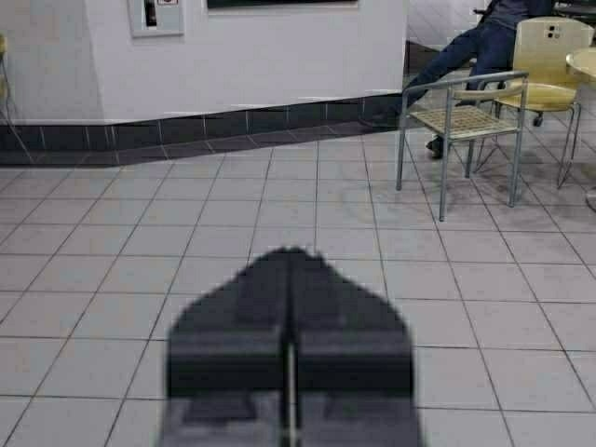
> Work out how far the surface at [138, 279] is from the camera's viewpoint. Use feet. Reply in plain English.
The camera sees the surface at [138, 279] at a depth of 7.9ft.
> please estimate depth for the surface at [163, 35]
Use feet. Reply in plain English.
The distance from the camera to the surface at [163, 35] is 10.9ft.
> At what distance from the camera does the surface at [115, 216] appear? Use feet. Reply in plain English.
The surface at [115, 216] lies at roughly 9.4ft from the camera.
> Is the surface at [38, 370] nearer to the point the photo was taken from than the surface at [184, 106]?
Yes
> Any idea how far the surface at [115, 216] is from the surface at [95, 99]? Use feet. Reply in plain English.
A straight line from the surface at [115, 216] to the surface at [95, 99] would be 2.8ft long.
